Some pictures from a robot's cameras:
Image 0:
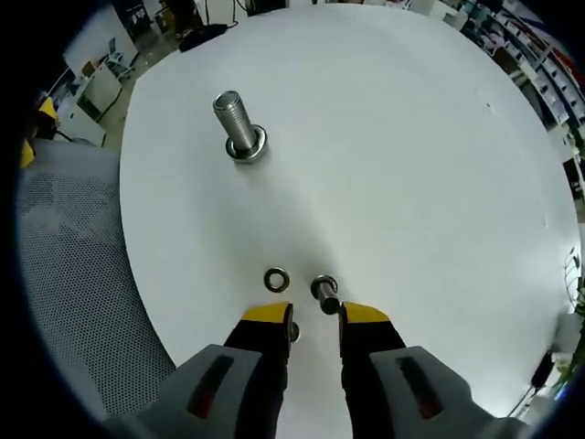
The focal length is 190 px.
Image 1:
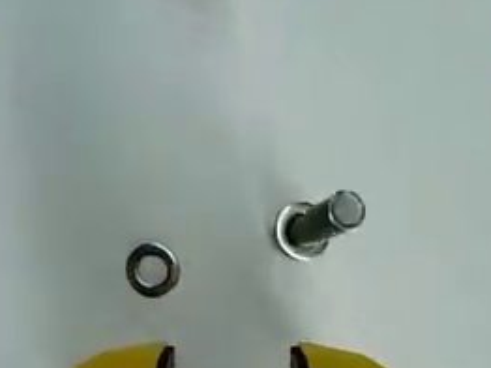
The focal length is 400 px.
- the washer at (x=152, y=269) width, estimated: 0.02m
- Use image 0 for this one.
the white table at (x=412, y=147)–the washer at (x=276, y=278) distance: 0.18m
